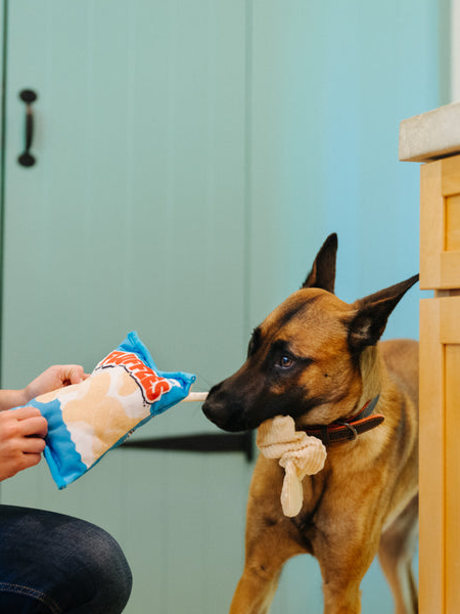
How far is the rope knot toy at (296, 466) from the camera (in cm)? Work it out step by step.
Edges: (264, 422), (299, 513)
Physical size ≈ 16.8 cm
Size in the image = sqrt((299 - 264)^2 + (513 - 422)^2) = 97 px
Focal length ≈ 730 px
Distance = focal length * physical size / size in the image = 730 * 16.8 / 97 = 126.4 cm
